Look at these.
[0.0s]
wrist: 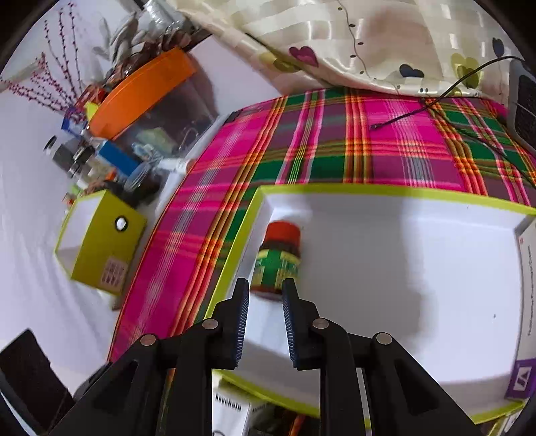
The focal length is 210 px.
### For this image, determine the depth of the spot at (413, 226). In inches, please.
5.2

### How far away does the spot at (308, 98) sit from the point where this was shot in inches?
12.5

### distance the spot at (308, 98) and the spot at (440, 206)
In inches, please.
12.1

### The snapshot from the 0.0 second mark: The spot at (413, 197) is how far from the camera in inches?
4.8

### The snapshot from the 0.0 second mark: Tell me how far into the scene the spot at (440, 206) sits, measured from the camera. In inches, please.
4.5

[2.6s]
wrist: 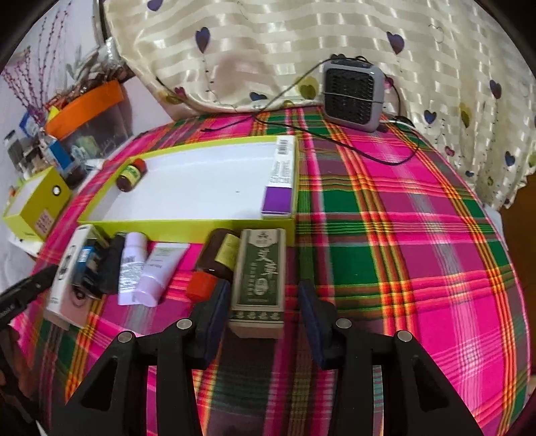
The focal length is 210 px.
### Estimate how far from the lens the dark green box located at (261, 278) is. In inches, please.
4.8

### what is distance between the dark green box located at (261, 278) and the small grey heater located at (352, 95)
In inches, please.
13.5

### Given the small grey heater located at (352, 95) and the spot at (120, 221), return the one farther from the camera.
small grey heater located at (352, 95)

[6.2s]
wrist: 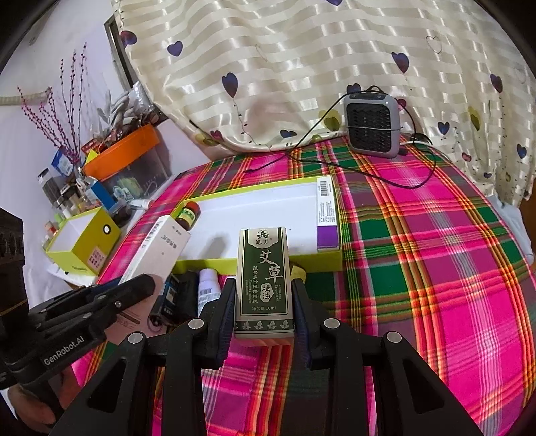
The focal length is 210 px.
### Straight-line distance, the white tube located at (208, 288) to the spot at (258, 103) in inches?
16.2

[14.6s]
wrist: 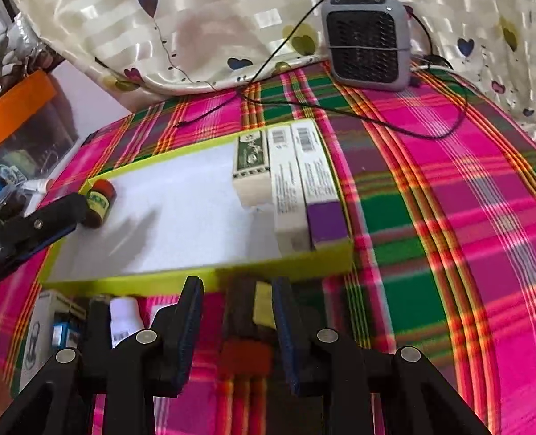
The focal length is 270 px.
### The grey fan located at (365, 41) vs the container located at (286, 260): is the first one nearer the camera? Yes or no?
no

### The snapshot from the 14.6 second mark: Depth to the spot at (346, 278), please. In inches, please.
6.9

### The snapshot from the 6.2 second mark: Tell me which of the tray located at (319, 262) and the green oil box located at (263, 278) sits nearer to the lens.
green oil box

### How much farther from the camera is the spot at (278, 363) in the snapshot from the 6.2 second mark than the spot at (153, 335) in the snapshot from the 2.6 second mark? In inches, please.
3.3

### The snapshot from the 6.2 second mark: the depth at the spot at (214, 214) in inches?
14.3

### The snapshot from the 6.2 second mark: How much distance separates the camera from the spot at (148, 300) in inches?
5.5

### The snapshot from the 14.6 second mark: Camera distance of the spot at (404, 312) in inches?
5.8

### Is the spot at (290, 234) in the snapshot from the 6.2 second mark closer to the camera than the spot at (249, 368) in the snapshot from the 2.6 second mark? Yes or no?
no

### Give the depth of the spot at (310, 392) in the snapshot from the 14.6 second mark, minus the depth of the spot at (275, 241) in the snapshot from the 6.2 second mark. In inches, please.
-2.3

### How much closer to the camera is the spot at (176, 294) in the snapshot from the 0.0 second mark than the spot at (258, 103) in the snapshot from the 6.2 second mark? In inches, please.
8.2

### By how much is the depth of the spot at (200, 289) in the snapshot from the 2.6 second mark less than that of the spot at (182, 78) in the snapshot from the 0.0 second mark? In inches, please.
7.0

